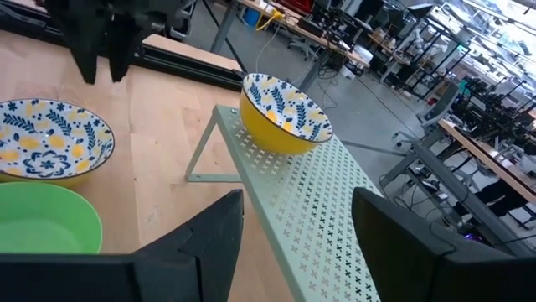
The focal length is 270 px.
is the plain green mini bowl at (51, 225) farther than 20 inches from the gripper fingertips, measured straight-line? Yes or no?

No

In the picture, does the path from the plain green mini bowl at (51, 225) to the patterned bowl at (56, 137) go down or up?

up

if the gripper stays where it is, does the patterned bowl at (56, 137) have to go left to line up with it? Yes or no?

No

